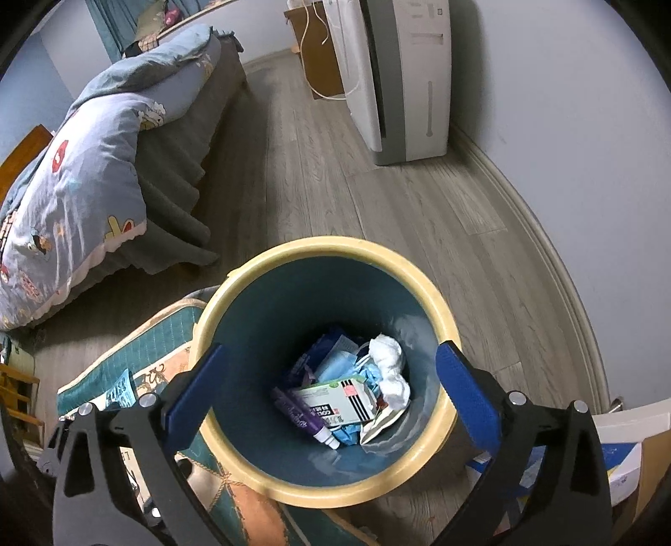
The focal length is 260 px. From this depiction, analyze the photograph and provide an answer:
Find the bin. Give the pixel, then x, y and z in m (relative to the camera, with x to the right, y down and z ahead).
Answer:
[410, 277], at (0.072, 0.002, 0.229)

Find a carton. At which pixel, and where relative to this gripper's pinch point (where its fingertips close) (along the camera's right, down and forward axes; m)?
[339,403], offset (0.009, 0.135, 0.186)

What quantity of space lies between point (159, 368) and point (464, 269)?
0.574 metres

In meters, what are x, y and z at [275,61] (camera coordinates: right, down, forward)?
(-0.541, -2.042, 1.797)

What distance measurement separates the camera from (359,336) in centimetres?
41.1

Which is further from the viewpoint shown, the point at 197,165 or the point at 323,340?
the point at 197,165

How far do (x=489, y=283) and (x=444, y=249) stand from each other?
0.126 meters

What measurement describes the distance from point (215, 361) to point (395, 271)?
0.601 ft

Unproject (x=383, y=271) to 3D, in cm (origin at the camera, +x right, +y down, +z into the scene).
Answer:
(5.0, -0.4, 25.2)

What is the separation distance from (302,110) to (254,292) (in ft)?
3.464

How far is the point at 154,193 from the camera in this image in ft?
1.369

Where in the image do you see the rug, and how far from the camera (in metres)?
[167,331], 0.284 metres

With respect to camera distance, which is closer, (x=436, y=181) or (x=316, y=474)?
(x=316, y=474)

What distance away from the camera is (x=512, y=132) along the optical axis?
402 mm

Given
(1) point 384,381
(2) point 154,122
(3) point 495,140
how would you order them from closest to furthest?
(1) point 384,381 < (2) point 154,122 < (3) point 495,140

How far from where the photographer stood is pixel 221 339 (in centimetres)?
25.8

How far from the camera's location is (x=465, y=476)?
1.004 feet

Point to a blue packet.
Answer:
(122, 388)

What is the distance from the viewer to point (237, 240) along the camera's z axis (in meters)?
0.663

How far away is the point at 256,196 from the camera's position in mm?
739

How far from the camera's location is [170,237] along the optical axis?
0.477m
